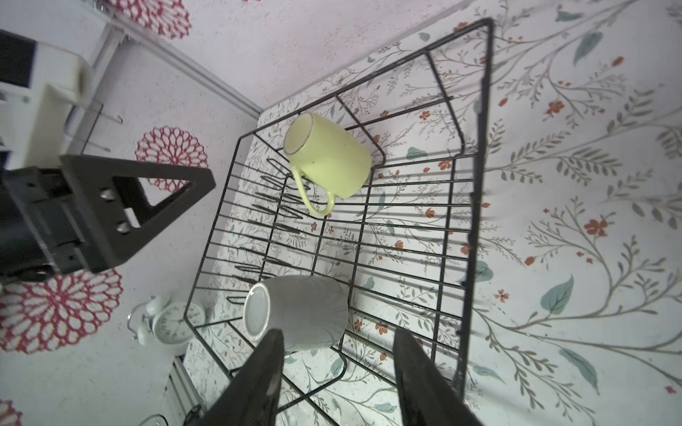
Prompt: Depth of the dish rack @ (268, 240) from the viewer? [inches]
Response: Roughly 18.9 inches from the viewpoint.

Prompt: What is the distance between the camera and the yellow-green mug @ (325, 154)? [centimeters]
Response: Close to 29.2 centimeters.

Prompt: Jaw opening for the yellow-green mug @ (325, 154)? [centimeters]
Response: Probably around 9.1 centimeters.

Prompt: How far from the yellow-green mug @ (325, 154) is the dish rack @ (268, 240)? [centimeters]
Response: Roughly 25.7 centimeters in a straight line.

